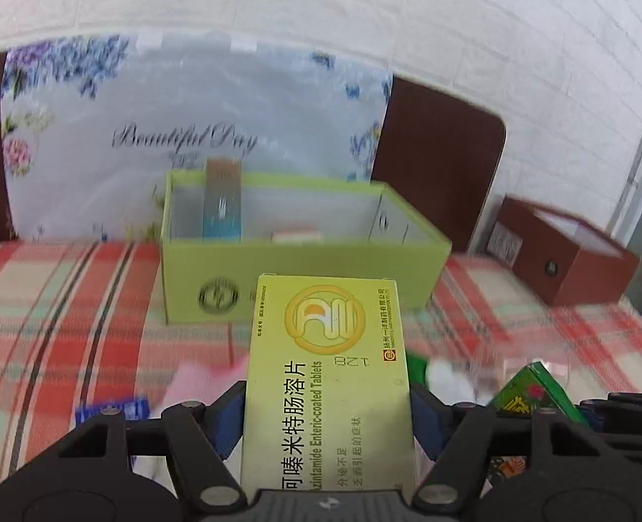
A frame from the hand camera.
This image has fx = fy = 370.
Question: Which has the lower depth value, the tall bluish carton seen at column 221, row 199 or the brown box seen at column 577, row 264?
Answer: The tall bluish carton is nearer the lens.

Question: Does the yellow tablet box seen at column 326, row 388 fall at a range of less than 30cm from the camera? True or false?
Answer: true

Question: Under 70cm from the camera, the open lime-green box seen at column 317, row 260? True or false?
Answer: true

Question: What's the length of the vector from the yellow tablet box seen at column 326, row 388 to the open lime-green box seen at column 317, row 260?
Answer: I'd say 18.8cm.

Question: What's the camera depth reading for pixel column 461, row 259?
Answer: I'd estimate 55.1cm.

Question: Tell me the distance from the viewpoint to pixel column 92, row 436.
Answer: Somewhere near 7.4cm.

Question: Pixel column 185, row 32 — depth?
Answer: I'd estimate 34.4cm.

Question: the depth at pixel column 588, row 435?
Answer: I'd estimate 6.8cm.

